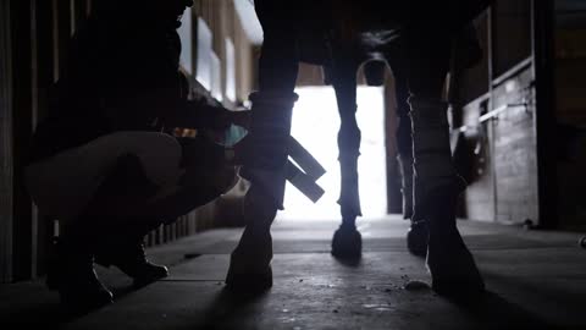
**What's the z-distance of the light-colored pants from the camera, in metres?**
1.88 m

